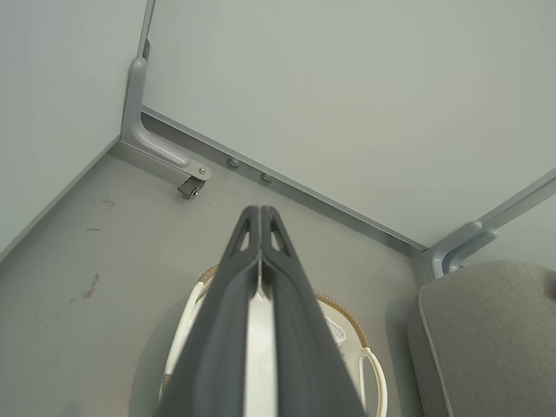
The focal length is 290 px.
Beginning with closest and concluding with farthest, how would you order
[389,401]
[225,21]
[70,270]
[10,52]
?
[10,52]
[70,270]
[225,21]
[389,401]

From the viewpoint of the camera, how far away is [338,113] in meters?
0.635

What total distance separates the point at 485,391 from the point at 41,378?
675mm

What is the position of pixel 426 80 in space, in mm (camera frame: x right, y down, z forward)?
(297, -258, 575)

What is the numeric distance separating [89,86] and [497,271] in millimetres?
770

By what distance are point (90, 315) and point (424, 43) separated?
0.751 metres

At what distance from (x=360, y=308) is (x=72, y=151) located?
2.284ft

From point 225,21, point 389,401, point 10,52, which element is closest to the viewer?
point 10,52

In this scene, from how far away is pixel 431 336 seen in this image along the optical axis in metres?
0.604

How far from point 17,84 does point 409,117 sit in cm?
67.3

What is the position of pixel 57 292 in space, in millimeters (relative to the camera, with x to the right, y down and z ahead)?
(-350, 134, 412)

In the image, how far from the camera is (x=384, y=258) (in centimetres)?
90.1

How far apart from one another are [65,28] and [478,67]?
0.678 meters

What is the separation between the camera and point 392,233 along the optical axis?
88.7 centimetres

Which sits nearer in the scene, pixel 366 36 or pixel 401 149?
pixel 366 36

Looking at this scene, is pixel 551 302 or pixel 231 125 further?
pixel 231 125

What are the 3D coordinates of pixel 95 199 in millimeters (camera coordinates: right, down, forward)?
(-369, -18, 536)

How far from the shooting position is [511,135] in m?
0.645

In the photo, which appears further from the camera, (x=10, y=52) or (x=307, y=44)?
(x=307, y=44)

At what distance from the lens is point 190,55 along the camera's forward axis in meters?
0.563

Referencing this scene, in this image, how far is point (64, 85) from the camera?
304 mm

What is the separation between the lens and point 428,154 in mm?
692

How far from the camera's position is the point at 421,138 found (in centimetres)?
66.5
